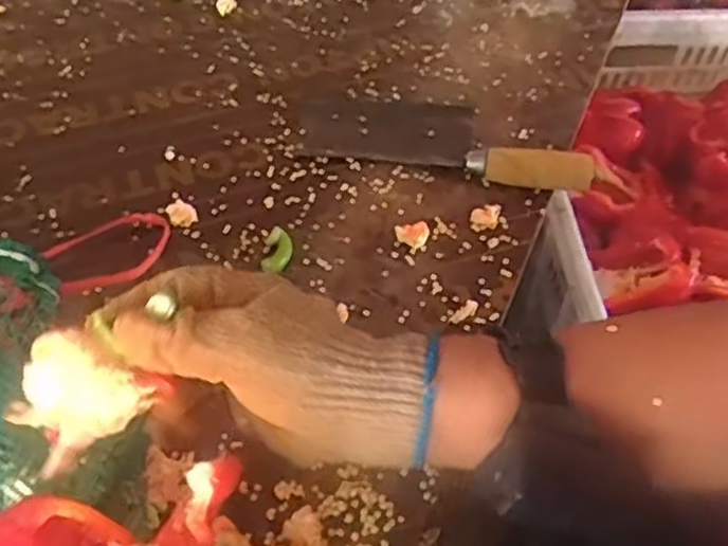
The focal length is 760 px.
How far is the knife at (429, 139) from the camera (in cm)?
65.4
